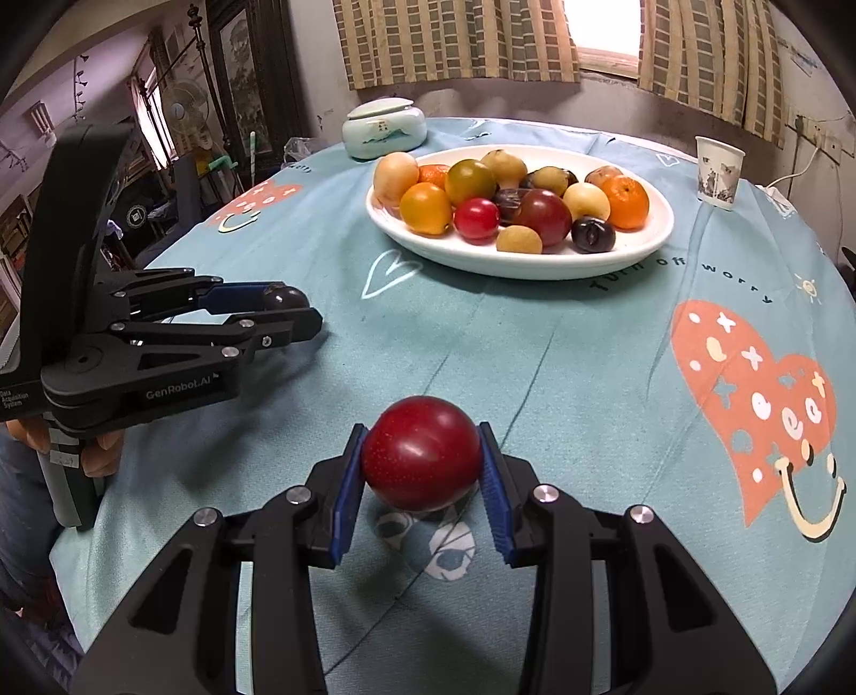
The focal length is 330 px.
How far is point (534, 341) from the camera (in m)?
0.162
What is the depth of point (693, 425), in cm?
11.4
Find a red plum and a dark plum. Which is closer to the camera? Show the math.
Red plum: at (421, 460), depth: about 9.3 cm
Dark plum: at (284, 297), depth: about 16.5 cm
Compare the depths: 9.3 < 16.5
Closer: red plum
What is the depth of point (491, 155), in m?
0.249
